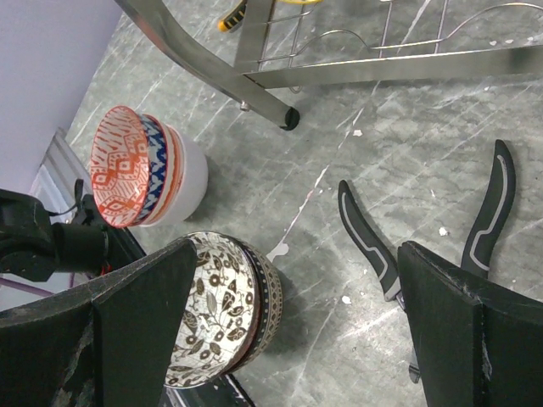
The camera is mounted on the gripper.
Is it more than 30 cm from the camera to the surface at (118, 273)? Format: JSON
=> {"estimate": false}
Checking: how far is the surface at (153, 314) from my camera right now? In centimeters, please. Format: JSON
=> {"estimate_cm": 11.6}
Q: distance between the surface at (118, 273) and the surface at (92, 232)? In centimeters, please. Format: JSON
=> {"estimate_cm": 43.2}
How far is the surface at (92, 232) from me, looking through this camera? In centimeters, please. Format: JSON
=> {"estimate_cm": 50.0}
